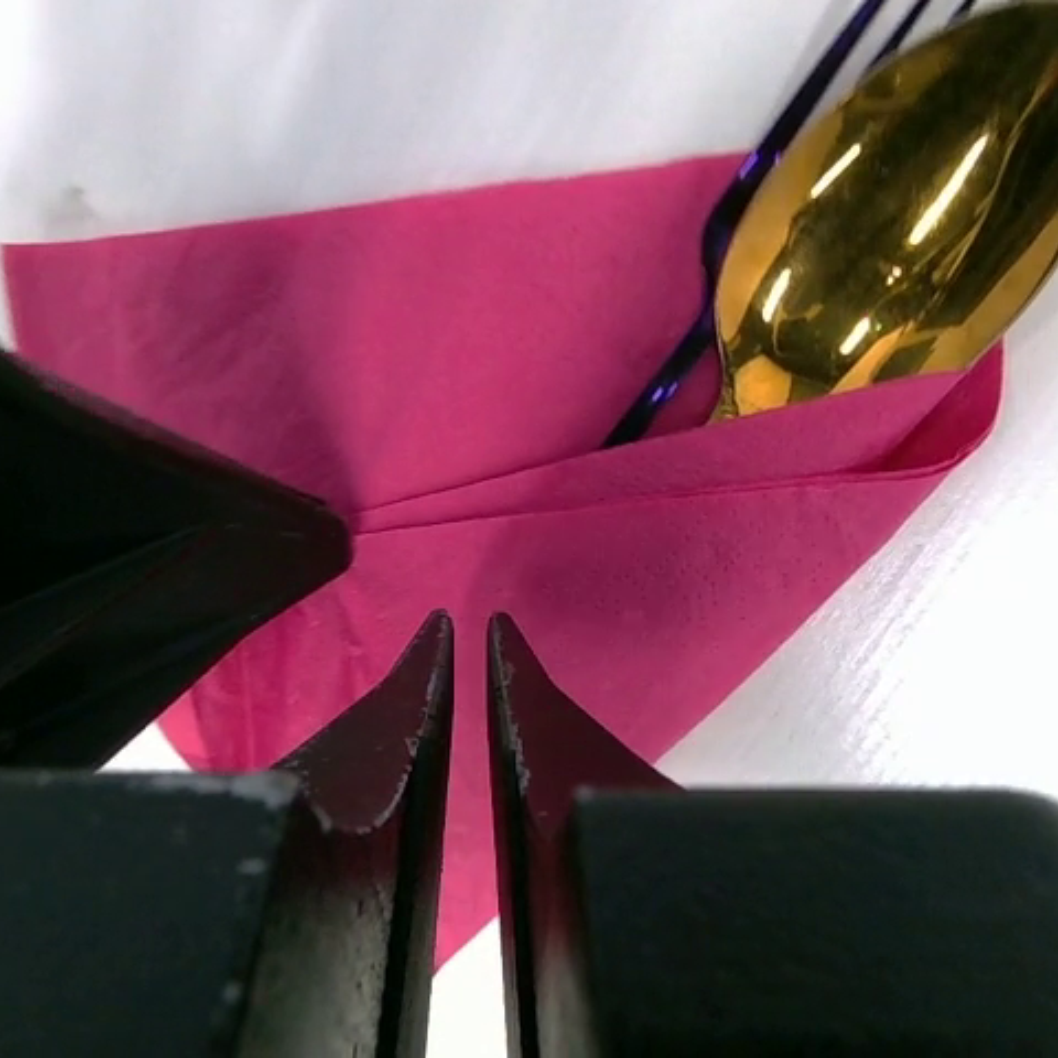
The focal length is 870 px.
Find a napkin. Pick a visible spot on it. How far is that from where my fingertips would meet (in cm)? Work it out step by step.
Where the fingertips would meet: pixel (467, 632), depth ~ 14.9 cm
Napkin: pixel (424, 362), depth ~ 16.7 cm
Ahead = object depth - fingertip depth = 16.7 - 14.9 = 1.8 cm
Right of the fingertips ~ -0.9 cm
Down from the fingertips ~ -5.0 cm
Distance = sqrt(ahead**2 + right**2 + down**2) = sqrt(1.8**2 + (-0.9)**2 + (-5.0)**2) = 5.4 cm
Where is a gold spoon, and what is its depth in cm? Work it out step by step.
Location: (913, 219)
Edges: (798, 134), (1026, 305)
Size in pixels = sqrt((1026 - 798)**2 + (305 - 134)**2) = 285 px
True size ~ 4.1 cm
Distance = focal length * true size / size in pixels = 870 * 4.1 / 285 = 12.5 cm
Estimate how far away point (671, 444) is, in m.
0.15
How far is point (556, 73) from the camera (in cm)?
15.1
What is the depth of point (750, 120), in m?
0.14
